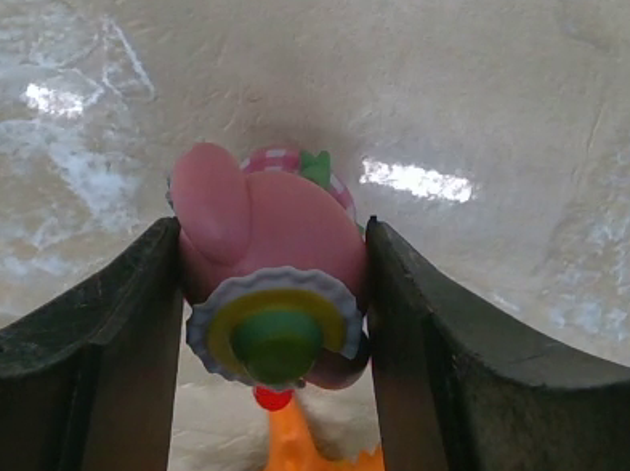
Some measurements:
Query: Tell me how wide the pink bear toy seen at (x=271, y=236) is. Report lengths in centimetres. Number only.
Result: 3.6
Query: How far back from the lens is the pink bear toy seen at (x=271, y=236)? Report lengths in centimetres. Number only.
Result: 12.1
